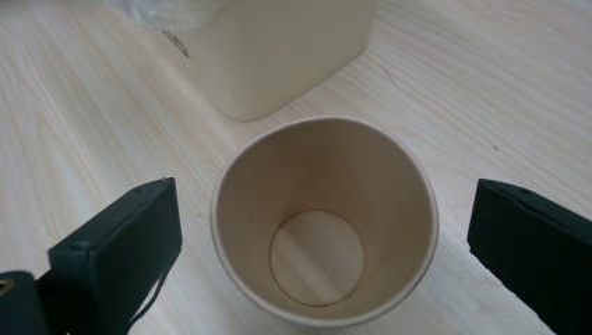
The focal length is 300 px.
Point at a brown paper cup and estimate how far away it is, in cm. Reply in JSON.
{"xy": [326, 212], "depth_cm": 18.1}
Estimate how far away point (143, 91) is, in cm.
23.7
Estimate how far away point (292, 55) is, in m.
0.189
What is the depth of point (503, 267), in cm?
8.0
